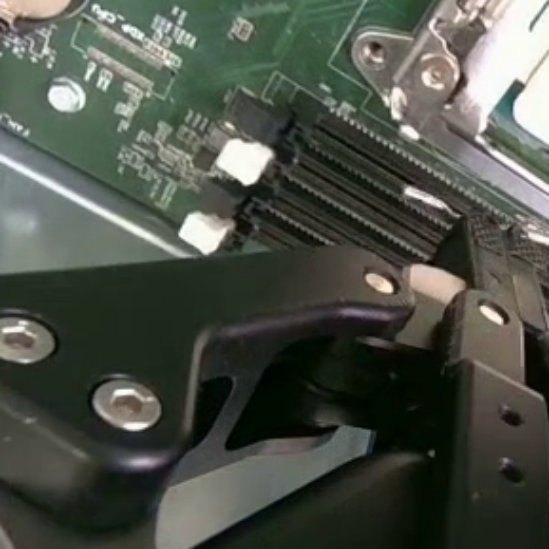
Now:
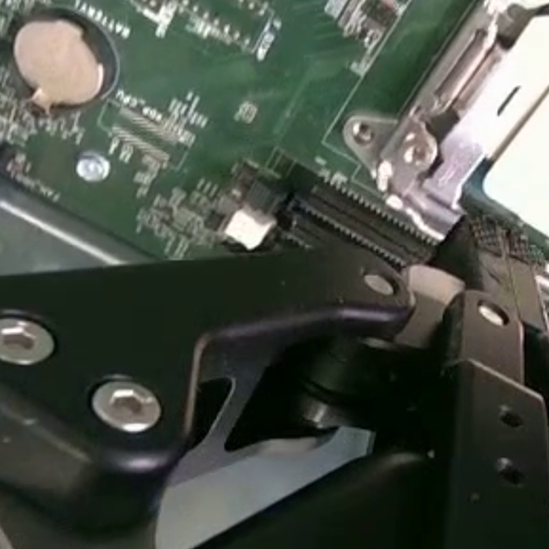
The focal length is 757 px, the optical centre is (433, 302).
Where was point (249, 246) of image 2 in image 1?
[245, 182]
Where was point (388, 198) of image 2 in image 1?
[403, 129]
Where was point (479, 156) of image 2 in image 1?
[509, 79]
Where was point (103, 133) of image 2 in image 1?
[78, 56]
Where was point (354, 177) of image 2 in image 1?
[364, 107]
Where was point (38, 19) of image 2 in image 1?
out of view
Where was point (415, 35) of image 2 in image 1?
out of view
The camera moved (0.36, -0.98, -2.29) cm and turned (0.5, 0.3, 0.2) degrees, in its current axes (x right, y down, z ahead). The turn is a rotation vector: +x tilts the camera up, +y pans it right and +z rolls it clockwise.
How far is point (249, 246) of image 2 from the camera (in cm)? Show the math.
Match in image 1: (245, 182)
Lens distortion: small
With the camera's turn undone = (245, 182) rotated by (-0.5, -0.3, -0.2) degrees = (241, 189)
Parallax in y = 189 - 246 = -57 px
Pixels from centre = 189 - 302 = -113 px
Depth = (focal length × move down - pixels from centre × move ahead) / parallax = (757 × (-0.98) - (-113) × (-2.29)) / (-57) = (-741.86 - 258.77) / (-57) = -1000.63 / (-57) = 17.6 cm
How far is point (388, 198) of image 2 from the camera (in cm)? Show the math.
Match in image 1: (403, 129)
Lens distortion: small
With the camera's turn undone = (403, 129) rotated by (-0.5, -0.3, -0.2) degrees = (399, 136)
Parallax in y = 136 - 198 = -62 px
Pixels from centre = 136 - 302 = -166 px
Depth = (focal length × move down - pixels from centre × move ahead) / parallax = (757 × (-0.98) - (-166) × (-2.29)) / (-62) = (-741.86 - 380.14) / (-62) = -1122 / (-62) = 18.1 cm
